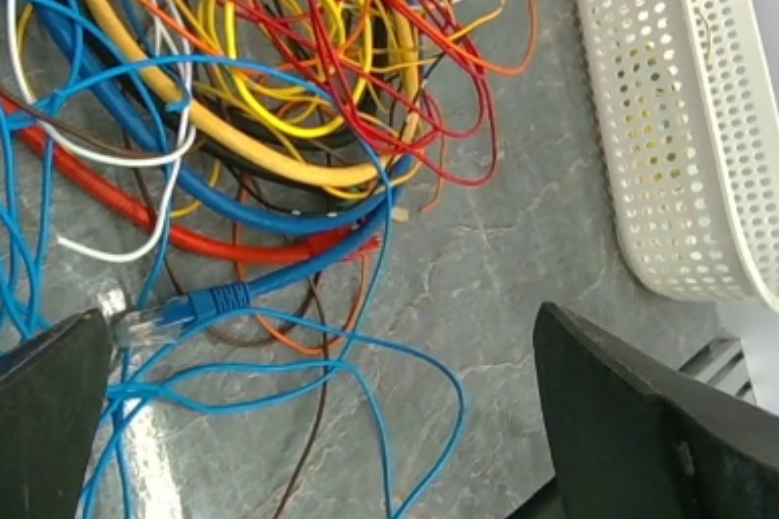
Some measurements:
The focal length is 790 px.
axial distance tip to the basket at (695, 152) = 28.7 cm
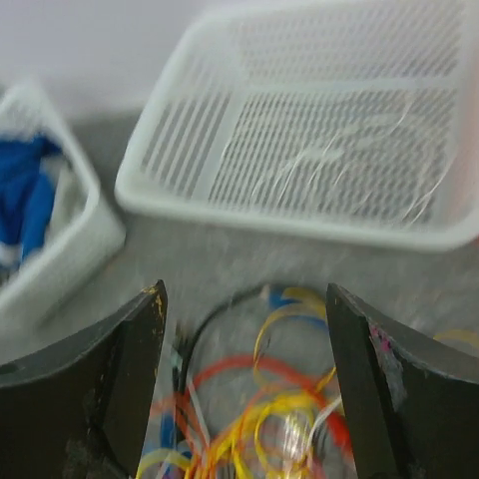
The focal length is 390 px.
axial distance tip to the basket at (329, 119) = 31.9 cm
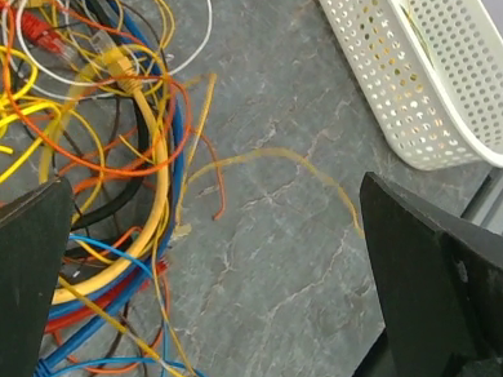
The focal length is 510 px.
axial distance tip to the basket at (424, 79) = 24.1 cm
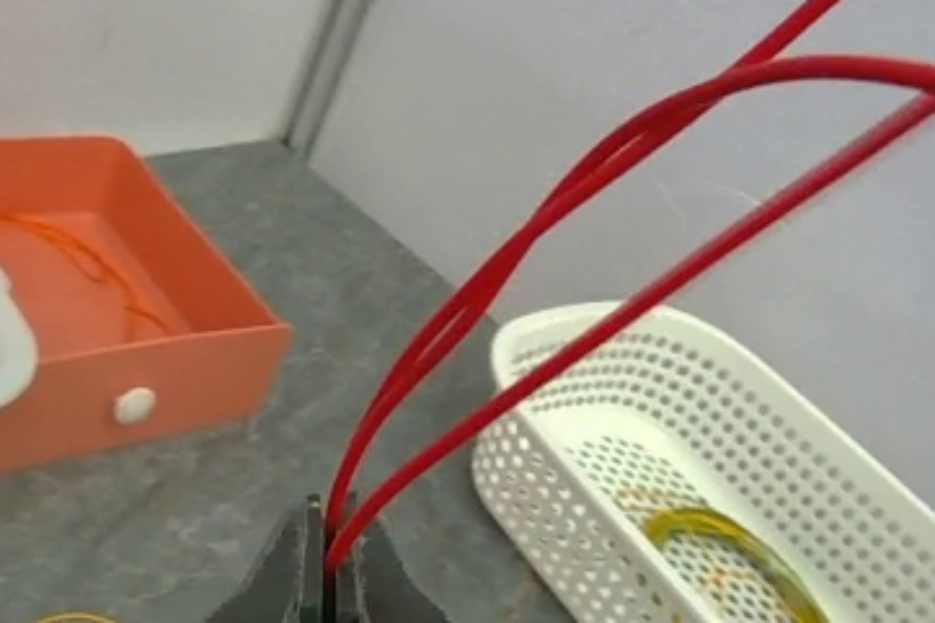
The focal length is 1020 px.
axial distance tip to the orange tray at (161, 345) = 24.5 cm
